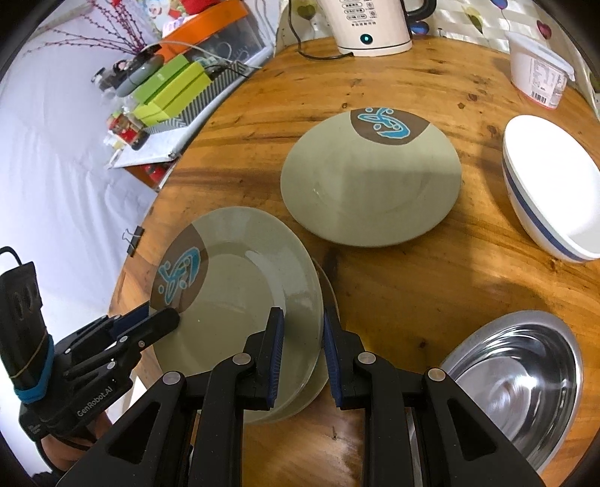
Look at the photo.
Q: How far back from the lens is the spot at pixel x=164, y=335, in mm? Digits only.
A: 143
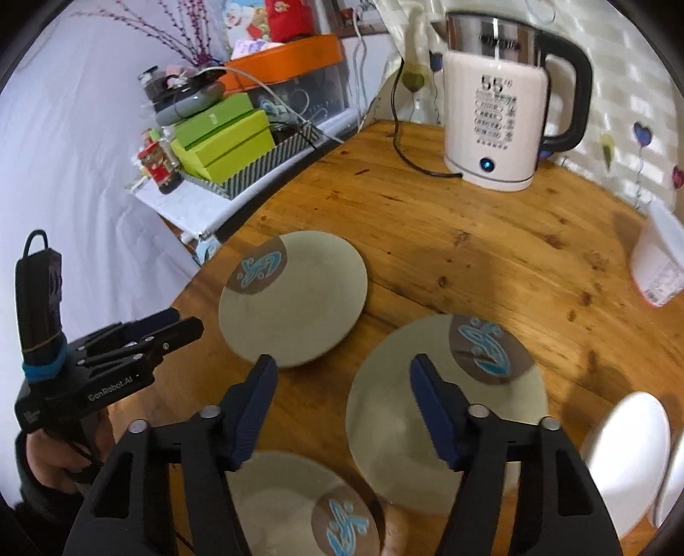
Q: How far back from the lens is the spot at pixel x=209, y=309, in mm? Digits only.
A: 274
